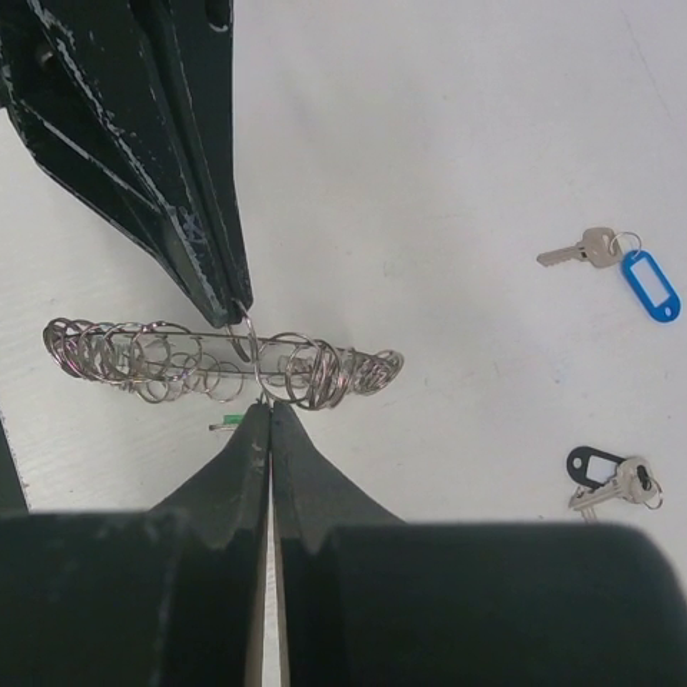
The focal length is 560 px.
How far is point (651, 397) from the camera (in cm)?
32.7
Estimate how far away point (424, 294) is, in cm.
32.3
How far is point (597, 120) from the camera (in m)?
0.350
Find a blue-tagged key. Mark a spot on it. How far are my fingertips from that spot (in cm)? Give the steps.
Where the fingertips would meet: at (269, 416), depth ≈ 14.9 cm
Blue-tagged key: at (656, 294), depth ≈ 33.4 cm
Forward = object depth - fingertip depth = 33.4 - 14.9 = 18.5 cm
Right of the fingertips ≈ 23.2 cm
Down from the fingertips ≈ -5.2 cm
Distance = √(forward² + right² + down²) = √(18.5² + 23.2² + (-5.2)²) = 30.1 cm
